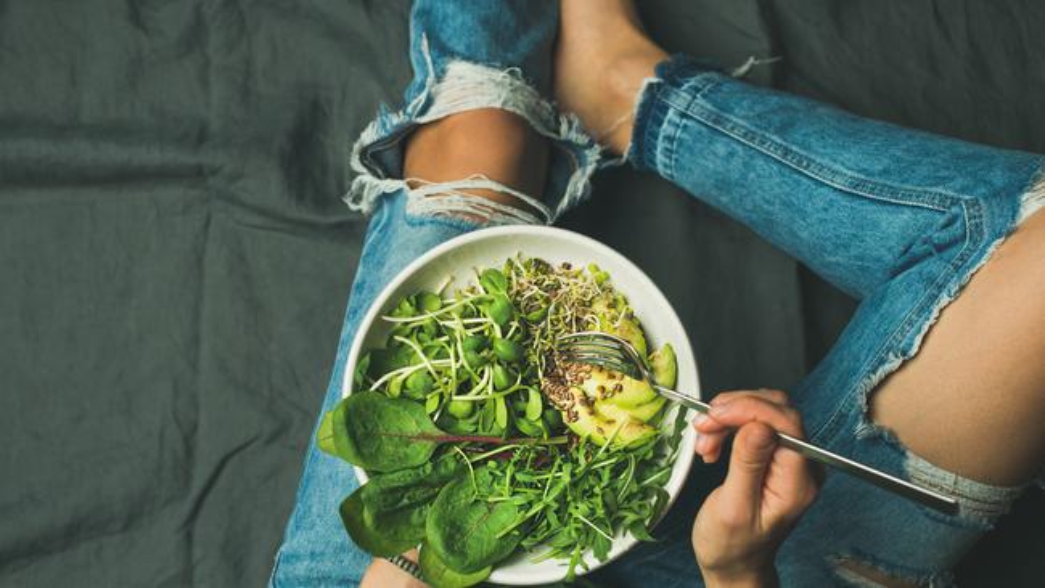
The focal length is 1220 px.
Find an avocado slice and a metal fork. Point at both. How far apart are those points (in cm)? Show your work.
Avocado slice: at (605, 423), depth ≈ 57.4 cm
Metal fork: at (640, 370), depth ≈ 58.0 cm
Gap in the image plane ≈ 3.0 cm
Depth gap = 58.0 − 57.4 = 0.6 cm
Distance = √(gap in the image plane² + depth gap²) = √(3.0² + 0.6²) = 3.1 cm
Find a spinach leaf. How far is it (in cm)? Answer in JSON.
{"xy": [394, 434], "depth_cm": 55.8}
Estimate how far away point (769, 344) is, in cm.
77.3
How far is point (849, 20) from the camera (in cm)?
82.7
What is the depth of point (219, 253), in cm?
77.7
